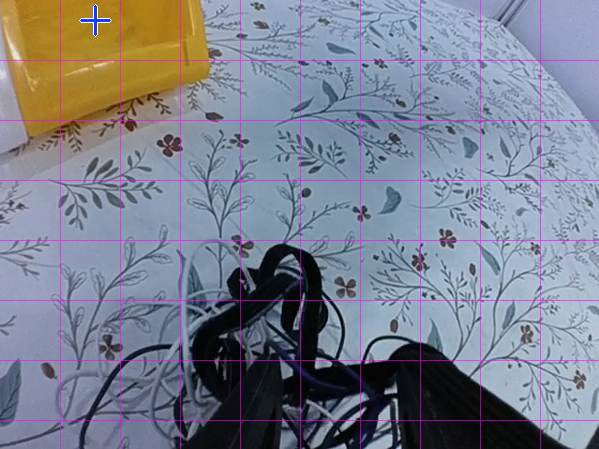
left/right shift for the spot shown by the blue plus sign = 0.206 meters left
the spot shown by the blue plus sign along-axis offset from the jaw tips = 0.214 meters
